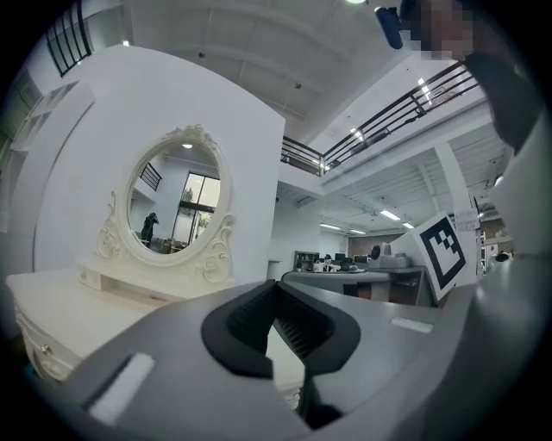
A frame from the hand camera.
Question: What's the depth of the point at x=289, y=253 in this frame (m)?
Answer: 3.87

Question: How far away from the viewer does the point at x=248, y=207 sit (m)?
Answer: 0.65

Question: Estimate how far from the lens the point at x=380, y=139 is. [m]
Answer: 2.02

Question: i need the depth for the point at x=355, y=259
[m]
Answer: 4.48

